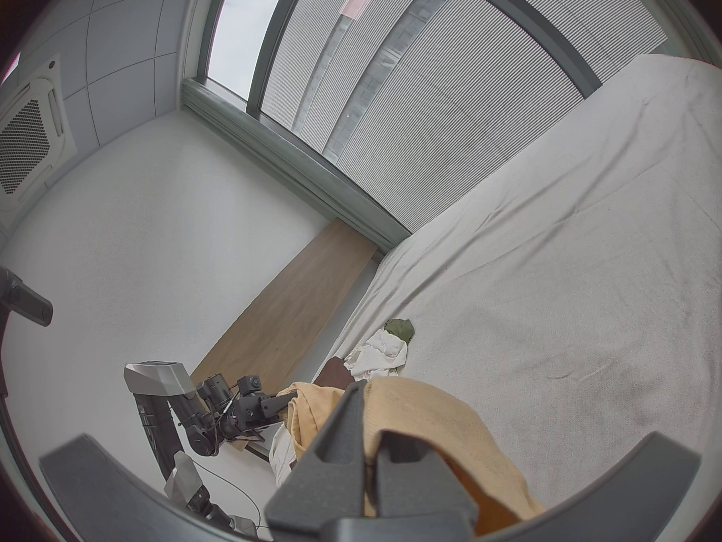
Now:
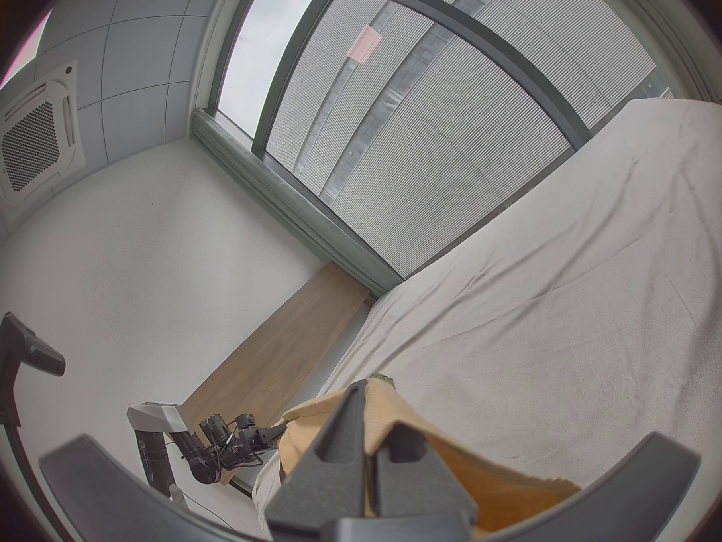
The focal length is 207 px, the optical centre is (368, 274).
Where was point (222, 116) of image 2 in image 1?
[213, 83]
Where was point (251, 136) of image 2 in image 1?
[244, 98]
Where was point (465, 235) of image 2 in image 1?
[475, 183]
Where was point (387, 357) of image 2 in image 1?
[403, 302]
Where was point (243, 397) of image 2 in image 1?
[255, 358]
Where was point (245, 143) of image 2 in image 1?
[239, 105]
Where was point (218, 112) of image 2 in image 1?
[209, 79]
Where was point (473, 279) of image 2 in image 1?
[489, 217]
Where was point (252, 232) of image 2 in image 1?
[253, 194]
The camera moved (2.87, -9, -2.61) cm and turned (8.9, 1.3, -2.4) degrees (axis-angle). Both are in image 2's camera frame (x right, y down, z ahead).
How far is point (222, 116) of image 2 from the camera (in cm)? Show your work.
In image 1: (213, 83)
Lens distortion: too large to triangulate
Depth by eye ≈ 142.8 cm
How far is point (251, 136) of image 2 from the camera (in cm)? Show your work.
In image 1: (244, 98)
Lens distortion: too large to triangulate
Depth by eye ≈ 148.2 cm
